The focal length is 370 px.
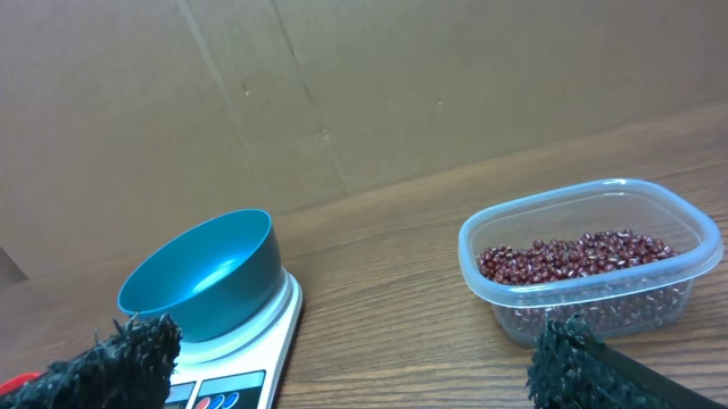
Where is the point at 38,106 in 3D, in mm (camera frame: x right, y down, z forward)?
(-583, -175, 661)

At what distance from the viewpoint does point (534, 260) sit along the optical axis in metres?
0.300

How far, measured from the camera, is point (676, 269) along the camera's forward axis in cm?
21.4

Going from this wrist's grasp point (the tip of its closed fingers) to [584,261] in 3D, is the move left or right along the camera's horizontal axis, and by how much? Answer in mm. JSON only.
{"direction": "right", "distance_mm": 166}

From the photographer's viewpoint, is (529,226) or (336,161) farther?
(336,161)

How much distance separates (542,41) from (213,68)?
0.497m

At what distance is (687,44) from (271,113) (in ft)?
1.974

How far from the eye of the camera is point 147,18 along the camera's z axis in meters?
0.571

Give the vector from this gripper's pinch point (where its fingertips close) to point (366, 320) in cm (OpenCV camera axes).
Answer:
(0.6, 8.3, 27.3)

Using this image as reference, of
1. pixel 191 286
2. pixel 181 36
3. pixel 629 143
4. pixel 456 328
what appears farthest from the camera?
pixel 181 36

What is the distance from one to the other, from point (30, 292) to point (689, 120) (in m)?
1.228

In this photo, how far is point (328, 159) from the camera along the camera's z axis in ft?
2.084

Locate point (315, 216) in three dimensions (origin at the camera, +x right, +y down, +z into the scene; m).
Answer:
(-0.077, 0.023, 0.629)

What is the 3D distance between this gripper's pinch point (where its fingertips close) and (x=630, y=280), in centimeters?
20.3

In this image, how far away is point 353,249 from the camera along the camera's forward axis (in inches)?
19.42

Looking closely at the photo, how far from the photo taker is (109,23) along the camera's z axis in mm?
581

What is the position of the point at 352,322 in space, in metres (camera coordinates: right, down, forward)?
(-0.009, 0.121, 0.373)

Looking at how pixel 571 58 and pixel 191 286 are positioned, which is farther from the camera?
pixel 571 58

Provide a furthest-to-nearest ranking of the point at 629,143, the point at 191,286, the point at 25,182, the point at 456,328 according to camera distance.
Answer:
1. the point at 25,182
2. the point at 629,143
3. the point at 191,286
4. the point at 456,328

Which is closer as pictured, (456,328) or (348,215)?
(456,328)

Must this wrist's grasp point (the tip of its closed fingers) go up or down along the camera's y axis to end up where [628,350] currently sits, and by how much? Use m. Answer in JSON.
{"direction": "down", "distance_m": 0.068}

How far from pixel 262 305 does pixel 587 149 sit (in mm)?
476

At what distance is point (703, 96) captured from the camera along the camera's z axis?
1.693 ft

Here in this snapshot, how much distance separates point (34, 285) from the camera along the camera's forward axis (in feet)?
2.684

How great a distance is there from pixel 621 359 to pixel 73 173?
2.928 ft

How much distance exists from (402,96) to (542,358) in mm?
521

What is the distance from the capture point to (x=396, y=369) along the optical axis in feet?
1.004
